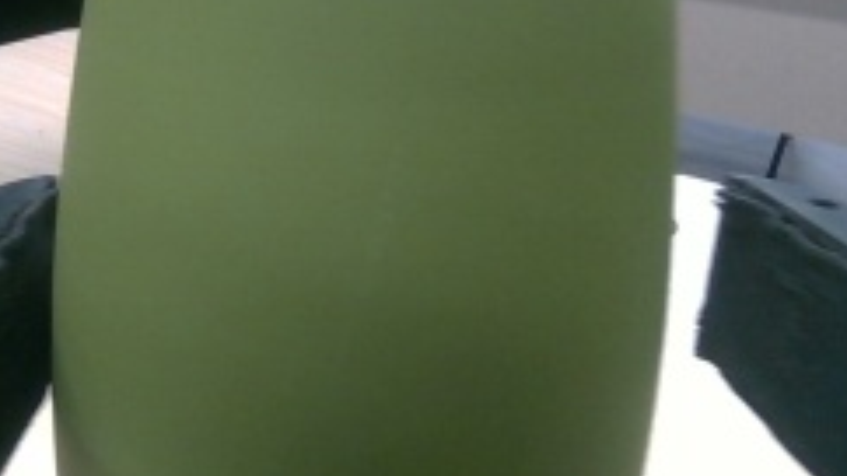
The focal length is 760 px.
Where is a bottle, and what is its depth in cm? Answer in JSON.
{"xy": [365, 141], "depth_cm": 5.0}
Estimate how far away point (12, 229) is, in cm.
7.9
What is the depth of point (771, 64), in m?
1.435
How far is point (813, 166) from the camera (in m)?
2.080
